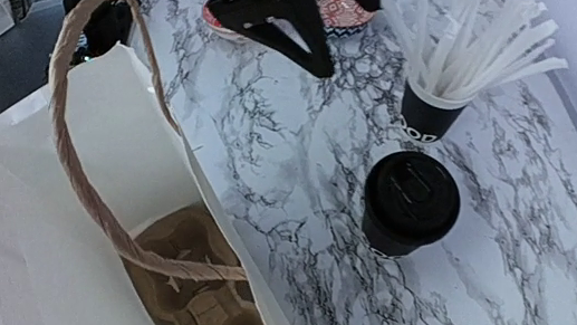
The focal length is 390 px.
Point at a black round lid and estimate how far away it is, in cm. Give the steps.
Pixel: (412, 191)
Edge pixels: (373, 169), (453, 222)
Size in pixels = sqrt((453 - 373)^2 + (222 - 169)^2) = 96 px
Physical size ≈ 8.4 cm
Depth = focal length * physical size / size in pixels = 390 * 8.4 / 96 = 34.1 cm
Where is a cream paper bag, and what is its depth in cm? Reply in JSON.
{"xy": [142, 150], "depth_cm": 27.4}
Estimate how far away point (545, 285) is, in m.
0.40
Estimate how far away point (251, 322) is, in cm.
34.8
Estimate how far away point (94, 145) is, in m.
0.24
